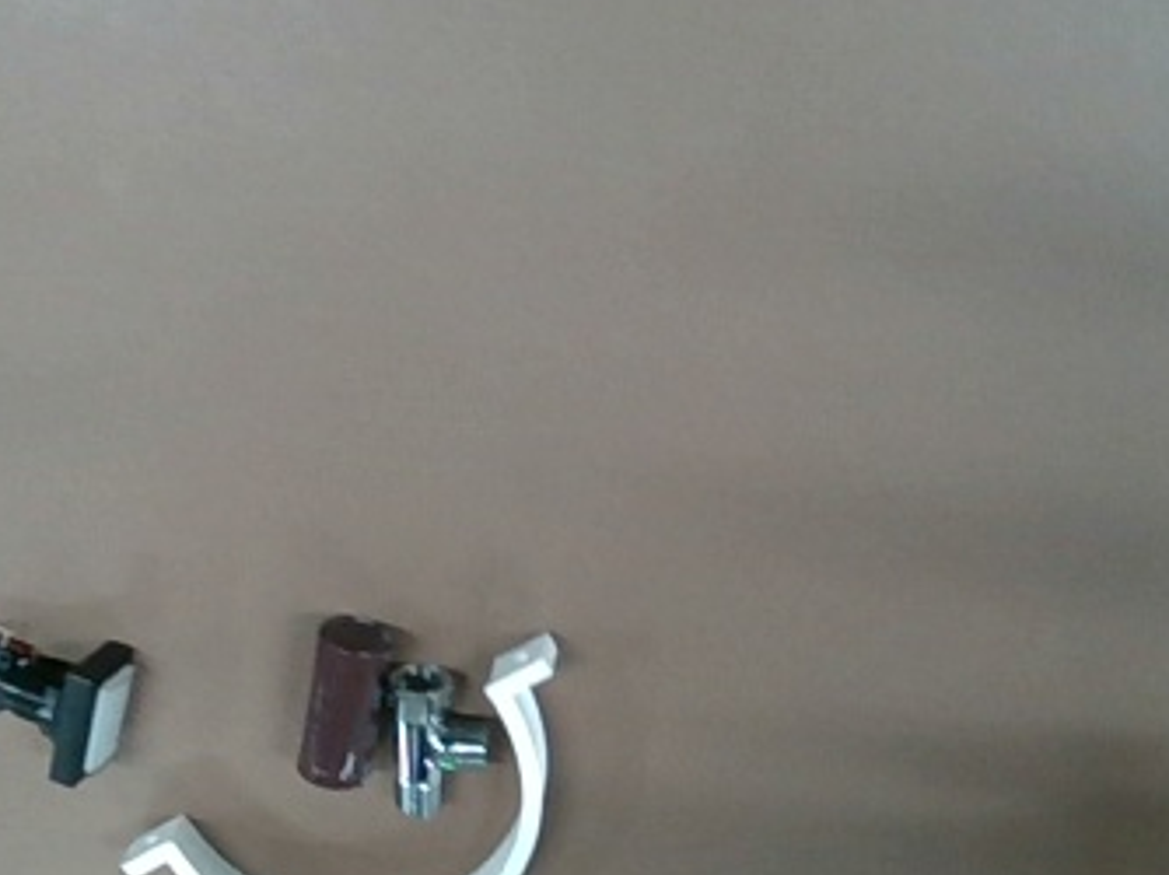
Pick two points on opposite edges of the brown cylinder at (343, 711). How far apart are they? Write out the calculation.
Physical size ≈ 6.4 cm
Edges: (330, 784), (361, 622)
Size in pixels = √((361 − 330)² + (784 − 622)²) = 165 px
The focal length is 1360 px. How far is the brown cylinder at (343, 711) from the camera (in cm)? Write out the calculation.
Depth = focal length × physical size / size in pixels = 1360 × 6.4 / 165 = 52.8 cm
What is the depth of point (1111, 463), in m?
0.48
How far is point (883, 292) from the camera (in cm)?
46.6
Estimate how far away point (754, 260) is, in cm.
46.8
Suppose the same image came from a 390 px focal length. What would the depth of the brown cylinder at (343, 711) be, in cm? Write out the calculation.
Depth = focal length × physical size / size in pixels = 390 × 6.4 / 165 = 15.1 cm
